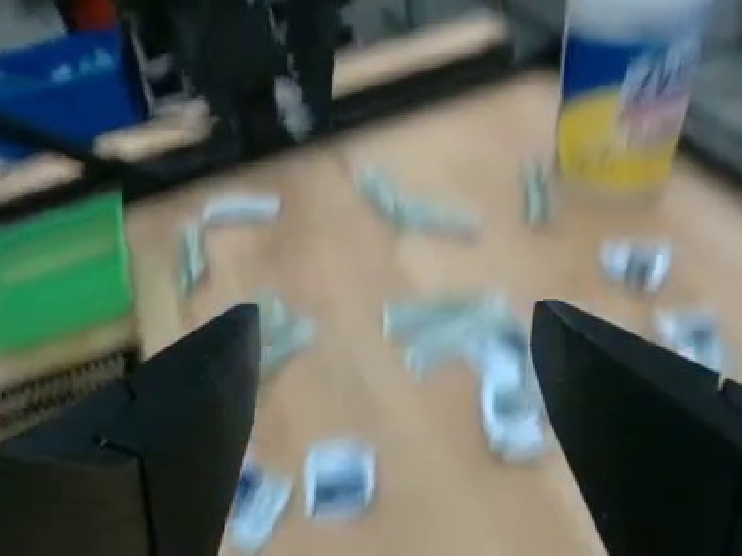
Estimate the distance that separates the blue bin @ (51, 83) and the small white packet @ (339, 470). Answer in feet.
Roughly 6.6 feet.
For the small white packet @ (339, 470), is its width over 0.3 feet? Write 1 for yes and 0 for no.
0
What's nearer the camera in this picture, the small white packet @ (339, 470) or the blue bin @ (51, 83)?
The small white packet.
